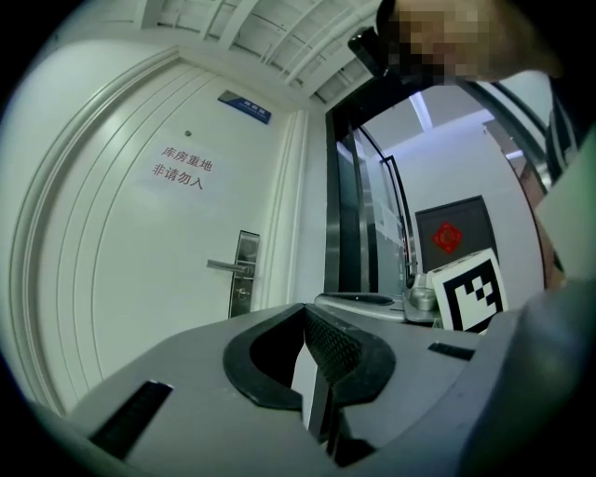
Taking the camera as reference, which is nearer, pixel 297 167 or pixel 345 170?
pixel 297 167

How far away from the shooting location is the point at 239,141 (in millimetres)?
506

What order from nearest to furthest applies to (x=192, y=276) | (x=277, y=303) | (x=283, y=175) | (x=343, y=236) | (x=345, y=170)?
(x=192, y=276)
(x=277, y=303)
(x=283, y=175)
(x=343, y=236)
(x=345, y=170)

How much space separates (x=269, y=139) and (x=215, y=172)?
350mm

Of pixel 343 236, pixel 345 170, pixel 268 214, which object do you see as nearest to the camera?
pixel 268 214

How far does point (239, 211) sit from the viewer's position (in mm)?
470

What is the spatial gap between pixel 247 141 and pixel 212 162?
203mm

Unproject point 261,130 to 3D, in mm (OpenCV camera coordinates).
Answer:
(-192, -529, 585)

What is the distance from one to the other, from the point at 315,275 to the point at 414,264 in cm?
91.4

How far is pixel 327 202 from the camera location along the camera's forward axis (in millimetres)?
746

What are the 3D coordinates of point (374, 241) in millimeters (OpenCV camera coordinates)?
(336, 19, 589)

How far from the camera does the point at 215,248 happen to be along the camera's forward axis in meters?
0.400

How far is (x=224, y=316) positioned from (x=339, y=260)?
1.594ft

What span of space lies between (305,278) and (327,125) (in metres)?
1.204

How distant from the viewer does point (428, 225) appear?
2627 mm

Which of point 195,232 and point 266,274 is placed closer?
point 195,232

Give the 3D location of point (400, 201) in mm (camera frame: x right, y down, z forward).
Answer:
(1005, -358, 1203)

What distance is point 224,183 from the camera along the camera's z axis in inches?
17.66

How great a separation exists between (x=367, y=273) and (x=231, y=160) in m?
0.686

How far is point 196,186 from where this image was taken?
0.383 meters

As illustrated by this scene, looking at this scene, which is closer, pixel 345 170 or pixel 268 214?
pixel 268 214

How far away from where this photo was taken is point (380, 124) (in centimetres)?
332.5

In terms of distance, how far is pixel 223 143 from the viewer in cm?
45.7
